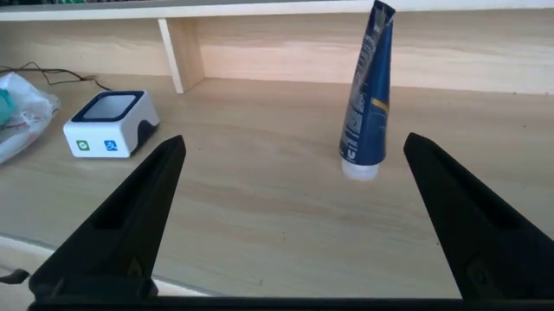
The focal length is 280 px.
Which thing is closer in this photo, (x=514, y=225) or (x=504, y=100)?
(x=514, y=225)

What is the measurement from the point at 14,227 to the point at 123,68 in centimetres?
55.4

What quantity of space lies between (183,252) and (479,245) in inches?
9.71

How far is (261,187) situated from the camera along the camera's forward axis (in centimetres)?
34.4

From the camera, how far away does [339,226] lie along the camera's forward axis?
28.9 cm

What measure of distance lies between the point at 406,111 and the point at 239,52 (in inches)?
14.74

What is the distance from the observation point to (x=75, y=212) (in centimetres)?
32.9

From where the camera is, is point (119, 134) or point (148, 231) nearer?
point (148, 231)

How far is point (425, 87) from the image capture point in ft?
1.819

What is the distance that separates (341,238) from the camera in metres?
0.278

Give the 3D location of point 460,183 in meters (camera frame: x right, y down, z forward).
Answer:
(0.059, 0.009, 0.092)

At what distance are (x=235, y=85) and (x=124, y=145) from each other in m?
0.307

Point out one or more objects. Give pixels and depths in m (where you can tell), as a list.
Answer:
- tube (367, 91)
- scanner (112, 123): 0.401 m

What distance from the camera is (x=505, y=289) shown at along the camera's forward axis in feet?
0.234

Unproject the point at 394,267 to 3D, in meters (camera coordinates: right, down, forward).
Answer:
(0.101, 0.096, 0.248)

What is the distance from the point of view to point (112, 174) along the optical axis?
38.5cm

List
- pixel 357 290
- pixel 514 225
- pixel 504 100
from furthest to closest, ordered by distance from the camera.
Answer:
pixel 504 100, pixel 357 290, pixel 514 225

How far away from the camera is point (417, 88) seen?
55.6 centimetres
